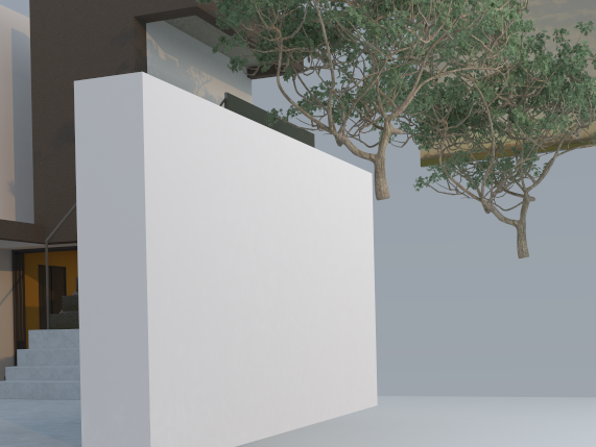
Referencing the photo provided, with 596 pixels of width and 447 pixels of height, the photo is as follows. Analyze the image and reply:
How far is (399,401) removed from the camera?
16.7 metres

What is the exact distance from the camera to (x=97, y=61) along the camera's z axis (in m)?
13.3

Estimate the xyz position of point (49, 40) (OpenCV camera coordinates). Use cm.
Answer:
(-354, -260, 1366)

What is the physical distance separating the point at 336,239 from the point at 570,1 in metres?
16.1

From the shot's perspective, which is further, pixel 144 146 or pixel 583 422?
pixel 583 422

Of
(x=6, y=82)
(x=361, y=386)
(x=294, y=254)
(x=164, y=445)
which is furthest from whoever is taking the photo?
(x=6, y=82)

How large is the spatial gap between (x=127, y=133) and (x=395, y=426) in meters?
8.26

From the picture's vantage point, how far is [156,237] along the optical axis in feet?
18.3

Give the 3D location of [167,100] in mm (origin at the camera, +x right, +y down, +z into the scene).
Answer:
(-802, -752, 5838)

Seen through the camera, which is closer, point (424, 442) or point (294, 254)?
point (294, 254)

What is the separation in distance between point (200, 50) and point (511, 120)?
6.52 meters

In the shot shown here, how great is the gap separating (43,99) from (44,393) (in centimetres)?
539

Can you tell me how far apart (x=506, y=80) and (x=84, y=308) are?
36.5ft

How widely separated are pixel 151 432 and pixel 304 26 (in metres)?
7.71

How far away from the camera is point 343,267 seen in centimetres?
853

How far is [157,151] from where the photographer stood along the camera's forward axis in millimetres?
5679

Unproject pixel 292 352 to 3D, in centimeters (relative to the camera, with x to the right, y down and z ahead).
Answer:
(-4, 104, 733)

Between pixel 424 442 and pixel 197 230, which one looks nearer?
pixel 197 230

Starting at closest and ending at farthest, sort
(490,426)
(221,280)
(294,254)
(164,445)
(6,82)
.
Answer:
(164,445) < (221,280) < (294,254) < (490,426) < (6,82)

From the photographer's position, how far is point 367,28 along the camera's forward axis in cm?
1098

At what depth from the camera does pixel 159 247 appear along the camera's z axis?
18.4ft

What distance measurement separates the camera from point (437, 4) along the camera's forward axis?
35.3 feet

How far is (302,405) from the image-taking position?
7434 mm
